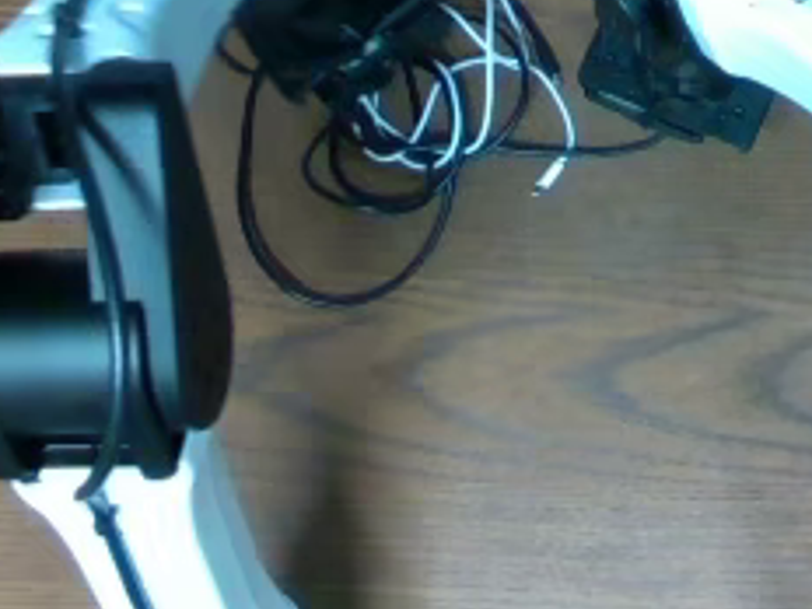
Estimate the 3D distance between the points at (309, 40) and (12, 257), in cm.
31.6
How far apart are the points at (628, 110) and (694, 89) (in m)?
0.064
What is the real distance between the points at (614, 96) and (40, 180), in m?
0.375
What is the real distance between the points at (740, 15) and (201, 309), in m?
0.242
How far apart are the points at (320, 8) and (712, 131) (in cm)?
21.4
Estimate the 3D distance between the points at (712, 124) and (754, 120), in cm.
2.3
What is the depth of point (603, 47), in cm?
86.5
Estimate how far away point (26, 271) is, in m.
0.522
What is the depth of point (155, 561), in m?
0.582
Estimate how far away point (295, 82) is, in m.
0.853
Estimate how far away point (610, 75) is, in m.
0.861
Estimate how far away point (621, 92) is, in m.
0.858
